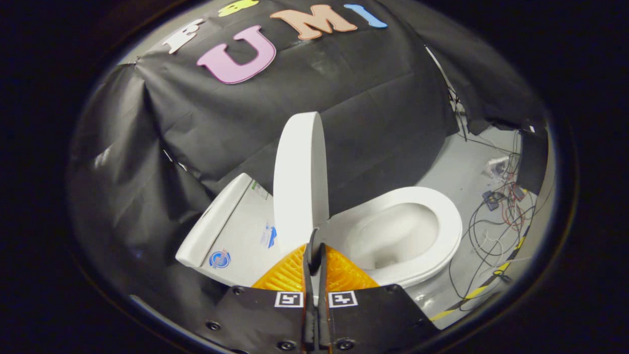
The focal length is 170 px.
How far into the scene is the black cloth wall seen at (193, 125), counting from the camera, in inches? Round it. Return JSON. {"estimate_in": 21}
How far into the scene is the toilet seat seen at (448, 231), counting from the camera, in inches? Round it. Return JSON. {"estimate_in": 10}
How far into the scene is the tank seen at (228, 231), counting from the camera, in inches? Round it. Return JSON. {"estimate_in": 12}
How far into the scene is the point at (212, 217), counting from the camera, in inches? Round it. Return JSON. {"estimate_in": 11}
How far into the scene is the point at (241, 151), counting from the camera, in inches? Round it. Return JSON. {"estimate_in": 24}
